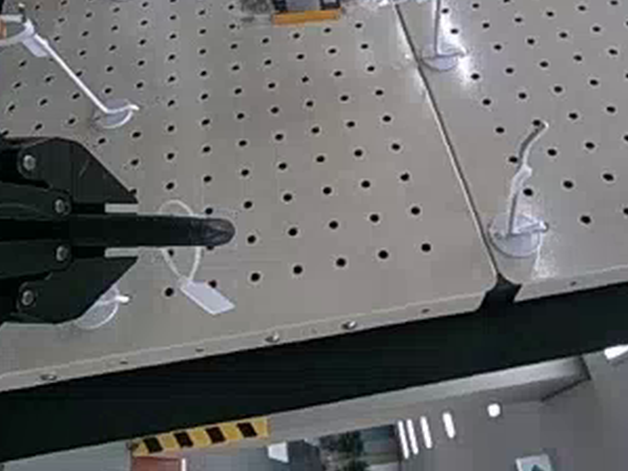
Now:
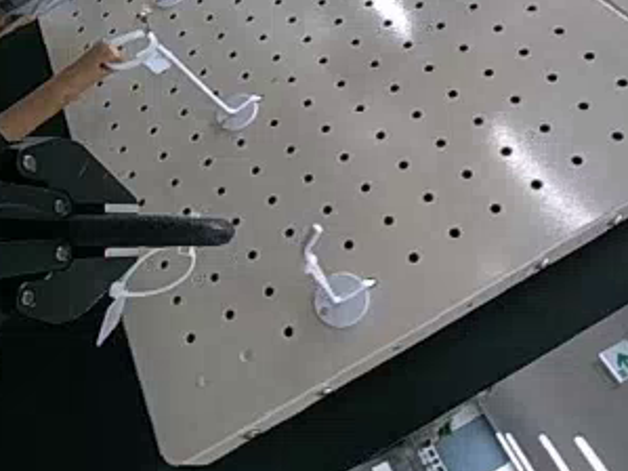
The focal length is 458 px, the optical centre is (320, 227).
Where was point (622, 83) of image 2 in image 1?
[415, 210]
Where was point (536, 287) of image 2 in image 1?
[267, 357]
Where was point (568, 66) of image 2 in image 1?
[383, 178]
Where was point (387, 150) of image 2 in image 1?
[205, 193]
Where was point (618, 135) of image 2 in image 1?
[387, 253]
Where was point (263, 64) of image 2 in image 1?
[158, 80]
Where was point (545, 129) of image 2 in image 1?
[334, 225]
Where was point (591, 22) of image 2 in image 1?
[423, 148]
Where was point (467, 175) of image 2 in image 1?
[254, 240]
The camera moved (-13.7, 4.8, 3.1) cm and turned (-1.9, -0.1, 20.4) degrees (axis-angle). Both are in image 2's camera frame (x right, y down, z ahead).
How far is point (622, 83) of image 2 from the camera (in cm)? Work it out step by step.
Same point in image 1: (415, 210)
Lens distortion: small
Corrected for the turn = (415, 210) rotated by (1.9, 0.1, -20.4) degrees = (401, 163)
Parallax in x = 401 − 622 = -221 px
Pixels from centre = 401 − 320 = 81 px
Depth = (focal length × move right − pixels from centre × move ahead) ÷ parallax = (458 × (-13.7) − 81 × 3.1) ÷ (-221) = (-6274.6 − 251.1) ÷ (-221) = -6525.7 ÷ (-221) = 29.5 cm
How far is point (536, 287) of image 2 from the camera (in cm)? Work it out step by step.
Same point in image 1: (267, 357)
Lens distortion: small
Corrected for the turn = (267, 357) rotated by (1.9, 0.1, -20.4) degrees = (314, 351)
Parallax in x = 314 − 536 = -222 px
Pixels from centre = 314 − 320 = -6 px
Depth = (focal length × move right − pixels from centre × move ahead) ÷ parallax = (458 × (-13.7) − (-6) × 3.1) ÷ (-222) = (-6274.6 − (-18.6)) ÷ (-222) = -6256 ÷ (-222) = 28.2 cm
